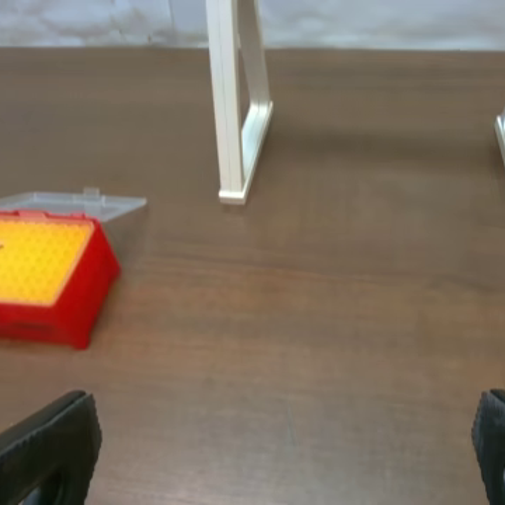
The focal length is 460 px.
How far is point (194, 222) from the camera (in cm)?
44.2
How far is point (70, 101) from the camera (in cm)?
59.2
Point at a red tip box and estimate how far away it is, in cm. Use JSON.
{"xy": [11, 275], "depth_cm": 33.1}
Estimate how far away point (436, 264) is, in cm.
39.9
